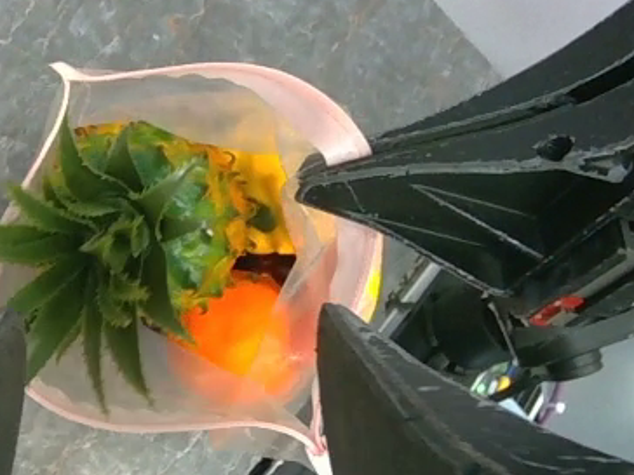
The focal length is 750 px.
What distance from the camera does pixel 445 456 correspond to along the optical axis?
85 mm

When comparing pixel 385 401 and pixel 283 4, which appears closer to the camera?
pixel 385 401

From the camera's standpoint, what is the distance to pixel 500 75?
2.489ft

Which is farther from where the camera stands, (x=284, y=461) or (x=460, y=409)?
(x=284, y=461)

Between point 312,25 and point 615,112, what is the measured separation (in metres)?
0.461

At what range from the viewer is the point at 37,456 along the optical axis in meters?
0.413

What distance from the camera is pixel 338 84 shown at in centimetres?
63.9

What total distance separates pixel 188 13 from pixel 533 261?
0.407 meters

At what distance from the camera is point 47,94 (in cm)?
49.0

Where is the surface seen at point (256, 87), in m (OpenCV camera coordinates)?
(-0.020, -0.049, 0.249)

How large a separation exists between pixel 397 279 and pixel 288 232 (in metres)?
0.322

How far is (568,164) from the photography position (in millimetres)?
221

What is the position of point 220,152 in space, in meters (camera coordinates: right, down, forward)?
(-0.035, -0.031, 0.269)

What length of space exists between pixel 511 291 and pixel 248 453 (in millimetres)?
273

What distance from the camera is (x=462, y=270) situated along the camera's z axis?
0.871 ft

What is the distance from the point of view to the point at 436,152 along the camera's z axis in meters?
0.238

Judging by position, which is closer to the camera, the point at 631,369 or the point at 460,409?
the point at 460,409
